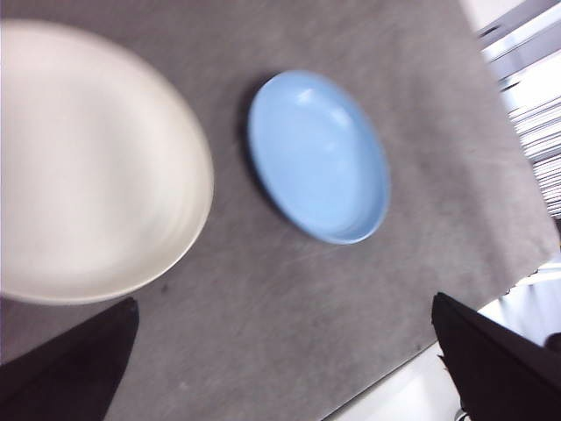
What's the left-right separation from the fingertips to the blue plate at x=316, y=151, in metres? 0.033m to the right
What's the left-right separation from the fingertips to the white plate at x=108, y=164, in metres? 0.140m to the left
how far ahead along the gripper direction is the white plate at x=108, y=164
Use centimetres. 20.0cm
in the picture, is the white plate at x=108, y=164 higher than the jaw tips yes
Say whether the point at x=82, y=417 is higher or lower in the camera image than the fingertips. lower
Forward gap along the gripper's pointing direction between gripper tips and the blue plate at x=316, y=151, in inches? 13.6in
